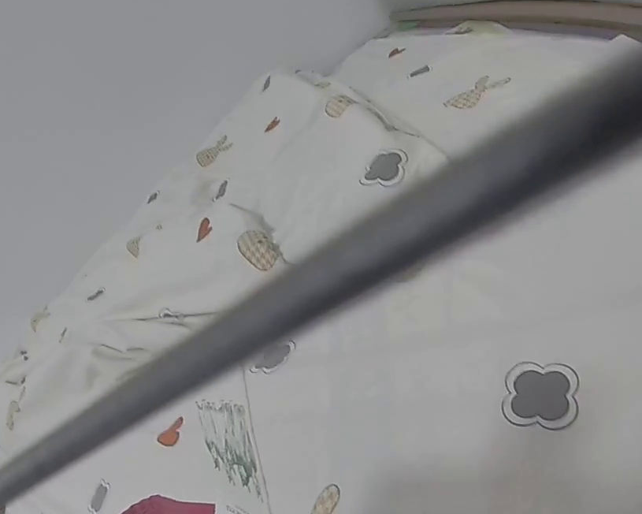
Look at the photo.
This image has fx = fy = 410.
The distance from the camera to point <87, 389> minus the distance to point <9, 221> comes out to -35.5 cm.
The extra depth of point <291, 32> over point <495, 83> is 42.1 cm.
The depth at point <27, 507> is 46.9 cm.
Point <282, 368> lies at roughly 35.2 cm from the camera.
